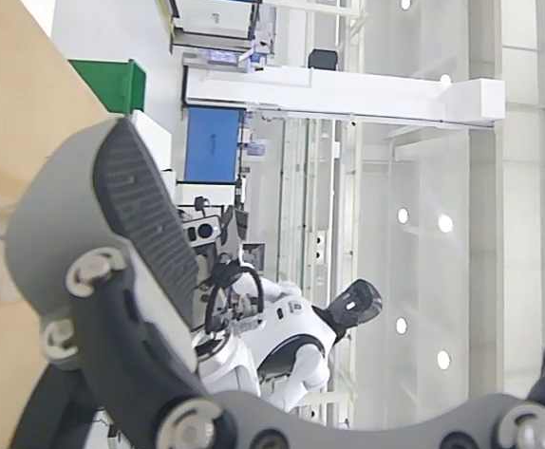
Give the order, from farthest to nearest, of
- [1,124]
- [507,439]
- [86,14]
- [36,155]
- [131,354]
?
[86,14] → [36,155] → [1,124] → [131,354] → [507,439]

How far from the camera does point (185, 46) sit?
587.8cm

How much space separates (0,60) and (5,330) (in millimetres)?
136

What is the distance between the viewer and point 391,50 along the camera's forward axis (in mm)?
6328

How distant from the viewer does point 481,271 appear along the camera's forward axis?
5.447m

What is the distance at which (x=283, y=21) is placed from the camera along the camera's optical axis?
6.165 meters

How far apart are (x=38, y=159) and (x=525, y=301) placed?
212.97 inches

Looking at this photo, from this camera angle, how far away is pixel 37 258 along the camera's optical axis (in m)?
0.089

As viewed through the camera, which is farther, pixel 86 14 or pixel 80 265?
pixel 86 14

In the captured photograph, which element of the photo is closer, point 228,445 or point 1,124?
point 228,445

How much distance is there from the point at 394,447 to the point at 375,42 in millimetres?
7040

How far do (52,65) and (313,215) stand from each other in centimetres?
688.5

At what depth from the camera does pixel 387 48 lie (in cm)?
634.3

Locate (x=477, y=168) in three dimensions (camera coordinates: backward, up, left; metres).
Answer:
(-5.362, 0.656, -2.548)

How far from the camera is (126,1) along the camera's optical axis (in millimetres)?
3624

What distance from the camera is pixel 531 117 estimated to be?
464.3cm

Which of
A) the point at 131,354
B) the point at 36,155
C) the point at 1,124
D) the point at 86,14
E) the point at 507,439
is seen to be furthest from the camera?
the point at 86,14

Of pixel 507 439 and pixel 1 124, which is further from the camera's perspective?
pixel 1 124

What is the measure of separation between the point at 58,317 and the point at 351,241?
6944 millimetres

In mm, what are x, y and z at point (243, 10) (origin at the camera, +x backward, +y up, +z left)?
(-4939, 2400, 368)

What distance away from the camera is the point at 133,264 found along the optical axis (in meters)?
0.087

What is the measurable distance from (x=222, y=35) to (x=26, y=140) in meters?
5.933

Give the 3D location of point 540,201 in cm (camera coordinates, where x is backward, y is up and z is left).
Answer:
(-471.1, 19.8, -298.8)
